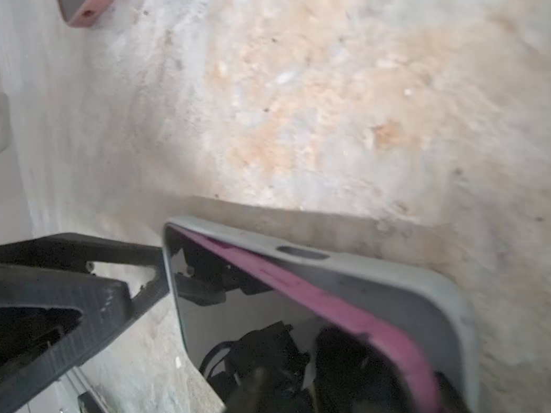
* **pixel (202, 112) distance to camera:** 15.7 cm.
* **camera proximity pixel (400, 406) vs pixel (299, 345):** Pixel (400, 406).
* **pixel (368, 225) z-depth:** 10.0 cm.
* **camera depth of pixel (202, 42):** 14.7 cm.
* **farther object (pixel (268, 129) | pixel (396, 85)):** Pixel (268, 129).
